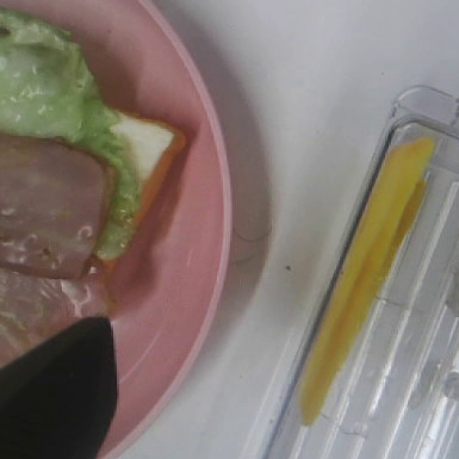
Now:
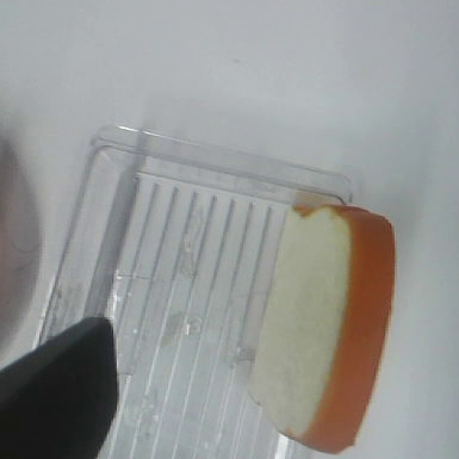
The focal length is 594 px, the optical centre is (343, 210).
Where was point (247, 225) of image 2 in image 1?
out of view
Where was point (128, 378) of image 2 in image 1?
[358, 441]
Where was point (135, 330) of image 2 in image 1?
[375, 374]
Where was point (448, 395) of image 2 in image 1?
out of view
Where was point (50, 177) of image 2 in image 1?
[297, 145]
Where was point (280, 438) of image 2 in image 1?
out of view
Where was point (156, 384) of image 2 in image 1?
[394, 456]
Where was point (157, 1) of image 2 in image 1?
out of view
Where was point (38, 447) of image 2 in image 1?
on the gripper
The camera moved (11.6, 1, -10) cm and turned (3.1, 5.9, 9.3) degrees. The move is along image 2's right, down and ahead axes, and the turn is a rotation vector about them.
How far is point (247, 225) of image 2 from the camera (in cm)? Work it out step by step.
Same point in image 1: out of view, so can't triangulate
Estimated depth ≈ 34.8 cm
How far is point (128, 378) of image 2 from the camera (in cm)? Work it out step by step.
Same point in image 1: (358, 441)
Lens distortion: small
Corrected for the turn = (358, 441) rotated by (-3.1, -5.9, -9.3) degrees = (337, 478)
Shift in x = 337 - 128 = 209 px
Pixels from centre = 337 - 343 = -6 px
Depth = (focal length * move right - pixels from centre * move ahead) / shift = (594 * 11.6 - (-6) * (-10)) / 209 = (6890.4 - 60) / 209 = 6830.4 / 209 = 32.7 cm
